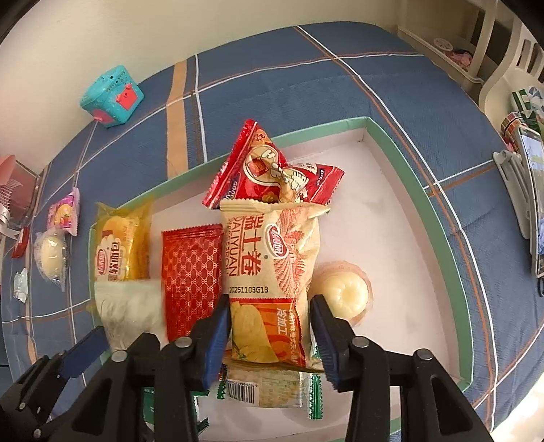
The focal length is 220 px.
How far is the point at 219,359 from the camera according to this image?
0.250 feet

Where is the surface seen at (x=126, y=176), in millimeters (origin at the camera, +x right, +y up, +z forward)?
(-177, 58, 228)

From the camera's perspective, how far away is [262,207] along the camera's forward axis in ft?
0.39

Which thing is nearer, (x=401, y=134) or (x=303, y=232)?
(x=303, y=232)

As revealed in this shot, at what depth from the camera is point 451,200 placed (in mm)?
155

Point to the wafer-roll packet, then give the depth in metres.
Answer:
(265, 261), 0.103 metres

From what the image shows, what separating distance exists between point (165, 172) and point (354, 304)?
21.4cm

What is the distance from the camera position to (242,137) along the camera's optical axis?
0.15 m

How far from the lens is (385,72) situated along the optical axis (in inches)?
8.87

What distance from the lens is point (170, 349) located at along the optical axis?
6.5 cm

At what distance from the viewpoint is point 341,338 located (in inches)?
2.93

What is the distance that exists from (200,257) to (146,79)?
0.41m

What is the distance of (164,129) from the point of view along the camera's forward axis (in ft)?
0.79

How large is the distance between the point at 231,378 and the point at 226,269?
79 mm

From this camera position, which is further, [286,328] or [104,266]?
[104,266]

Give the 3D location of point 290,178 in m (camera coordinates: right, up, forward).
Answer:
(0.011, 0.026, 0.134)

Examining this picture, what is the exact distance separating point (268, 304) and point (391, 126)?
20.8cm
